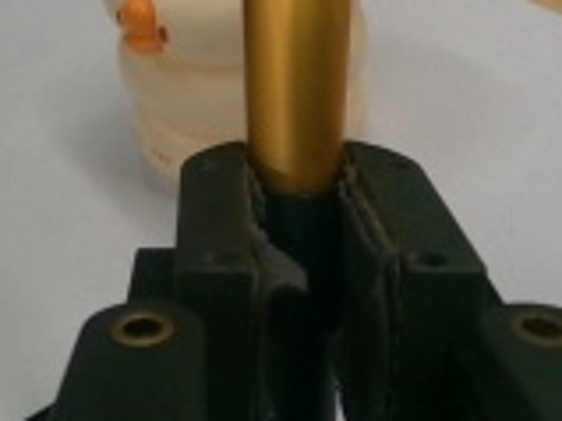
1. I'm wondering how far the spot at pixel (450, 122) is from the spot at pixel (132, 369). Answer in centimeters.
30.3
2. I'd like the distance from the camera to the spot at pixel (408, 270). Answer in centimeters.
7.3
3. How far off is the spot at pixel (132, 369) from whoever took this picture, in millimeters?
62
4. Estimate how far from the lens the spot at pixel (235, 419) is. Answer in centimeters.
7.5
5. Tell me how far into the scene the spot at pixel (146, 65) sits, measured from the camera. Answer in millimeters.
278
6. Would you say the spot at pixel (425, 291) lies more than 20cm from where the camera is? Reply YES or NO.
NO.
